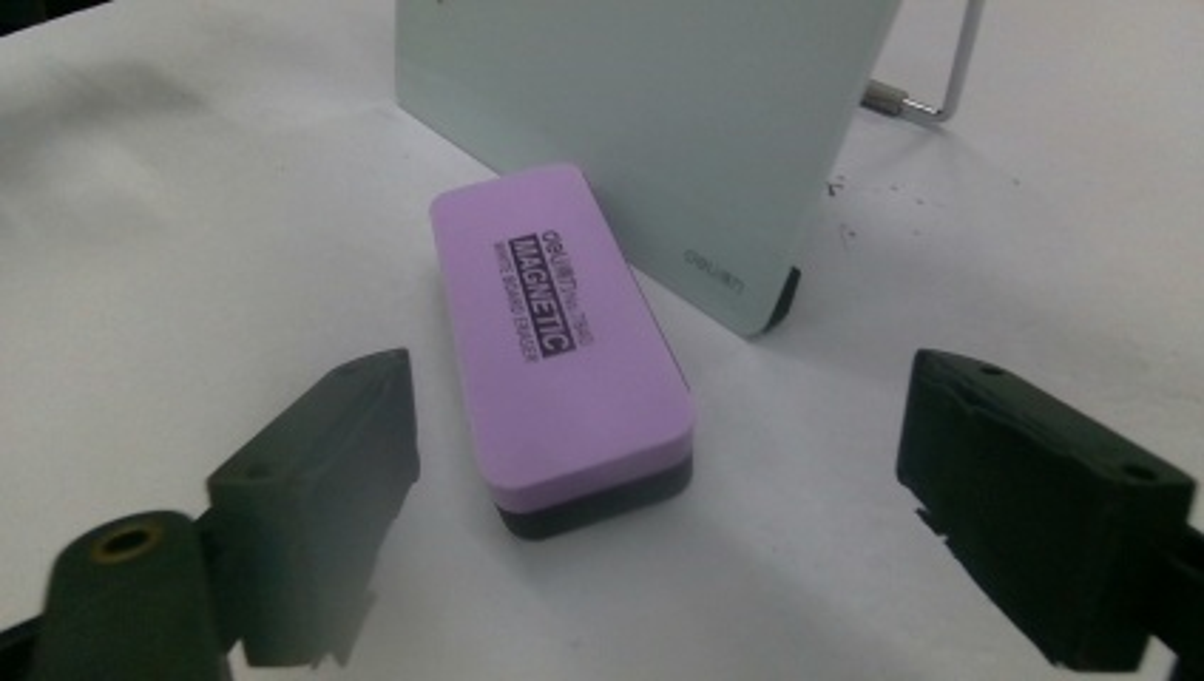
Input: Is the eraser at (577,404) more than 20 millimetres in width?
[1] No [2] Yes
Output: 2
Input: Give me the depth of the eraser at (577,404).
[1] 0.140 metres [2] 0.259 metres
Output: 1
